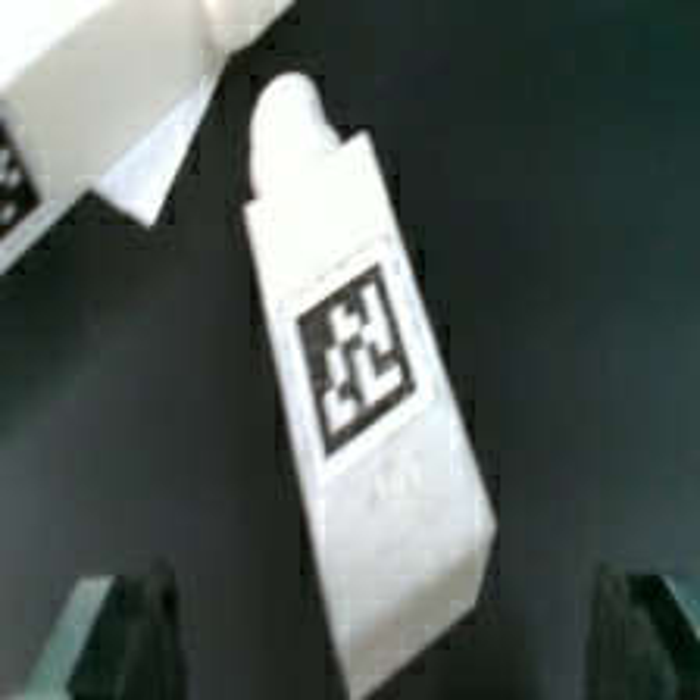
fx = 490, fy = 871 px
- From where the camera stands, is the surface at (573, 407) or the surface at (604, 85) closer?
- the surface at (573, 407)
- distance camera the surface at (582, 423)
[centimeters] No need to be exact.
- approx. 13 cm
- I'd like the distance from the camera to the surface at (507, 517). [centimeters] No need to be exact.
- approx. 12 cm
- how far away is the surface at (507, 517) from the surface at (604, 85)
[centimeters] No need to be exact.
- approx. 9 cm
